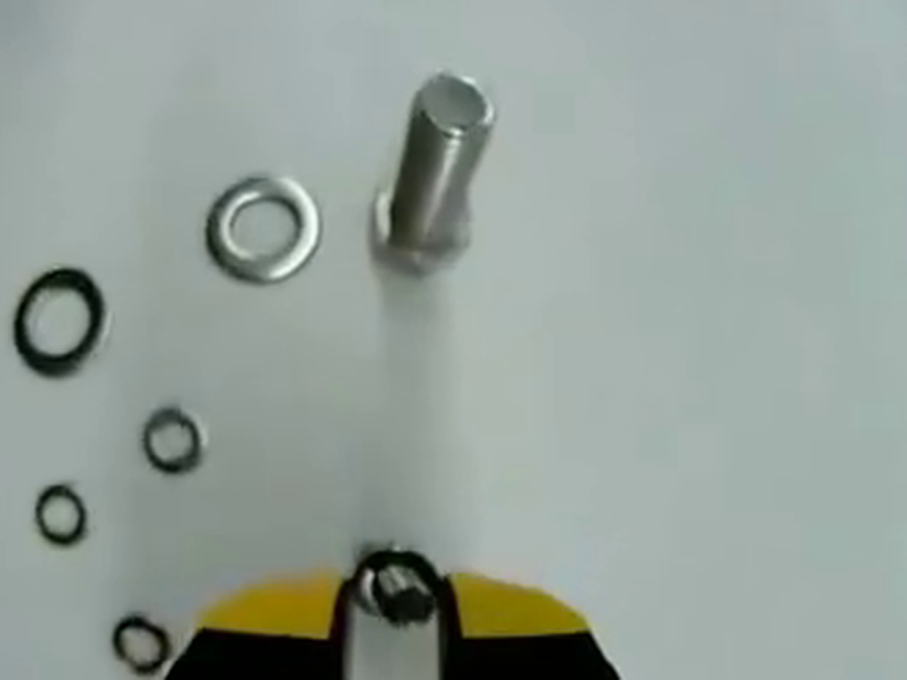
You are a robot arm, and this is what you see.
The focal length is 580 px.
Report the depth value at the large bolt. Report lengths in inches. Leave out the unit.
5.3
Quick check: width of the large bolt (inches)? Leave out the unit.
0.8
